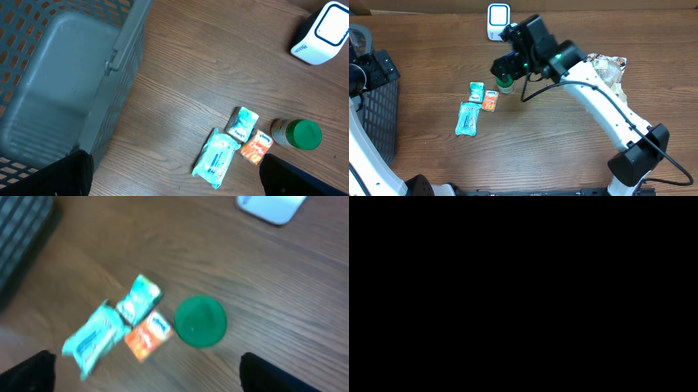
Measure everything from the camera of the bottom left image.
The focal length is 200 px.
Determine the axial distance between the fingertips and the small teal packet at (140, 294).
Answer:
23.2 centimeters
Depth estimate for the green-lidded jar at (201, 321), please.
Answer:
24.6 centimeters
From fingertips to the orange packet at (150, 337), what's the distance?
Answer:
22.4 centimeters
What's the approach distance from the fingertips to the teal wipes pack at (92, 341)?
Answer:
20.9 centimeters
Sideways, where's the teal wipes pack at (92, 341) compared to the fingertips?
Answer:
10.6 centimeters left
